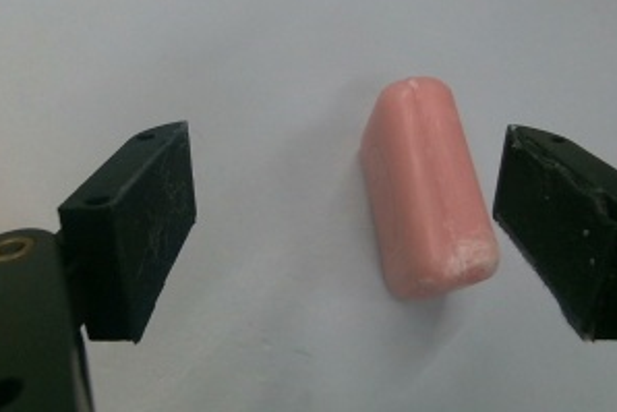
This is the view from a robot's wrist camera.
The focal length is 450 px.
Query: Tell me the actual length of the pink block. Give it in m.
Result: 0.076
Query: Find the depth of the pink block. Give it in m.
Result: 0.150
